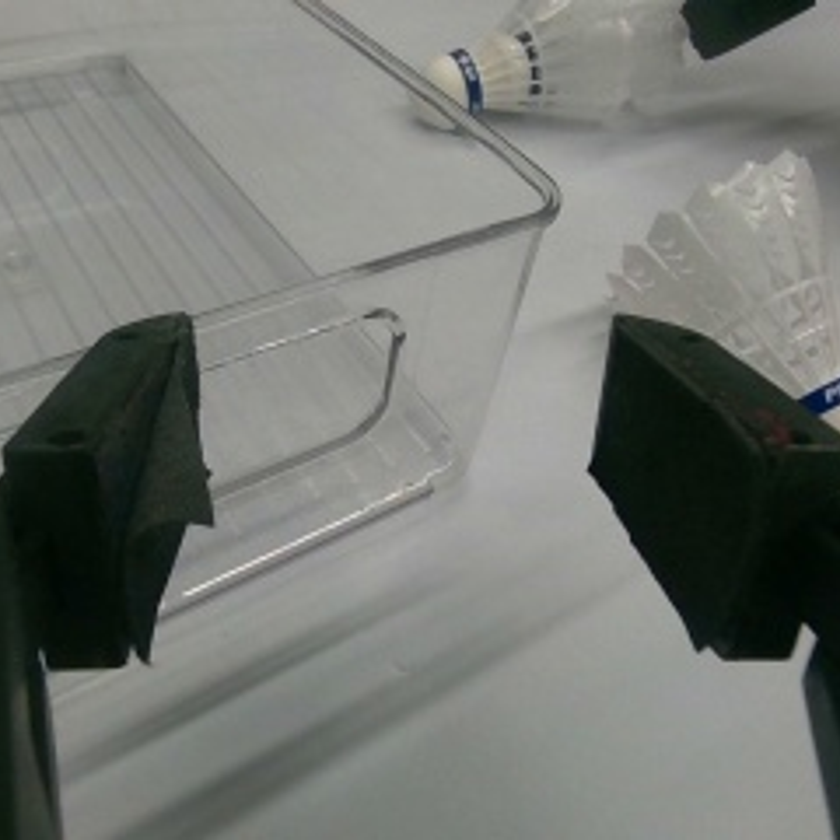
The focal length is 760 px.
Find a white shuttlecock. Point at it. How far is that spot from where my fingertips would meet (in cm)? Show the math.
Where the fingertips would meet: pixel (398, 387), depth ≈ 10.8 cm
White shuttlecock: pixel (572, 57), depth ≈ 29.4 cm
Forward = object depth − fingertip depth = 29.4 − 10.8 = 18.6 cm
Right of the fingertips ≈ 7.6 cm
Down from the fingertips ≈ -13.7 cm
Distance = √(forward² + right² + down²) = √(18.6² + 7.6² + (-13.7)²) = 24.3 cm
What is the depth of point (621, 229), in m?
0.28
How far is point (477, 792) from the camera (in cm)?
14.3
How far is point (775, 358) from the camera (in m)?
0.19
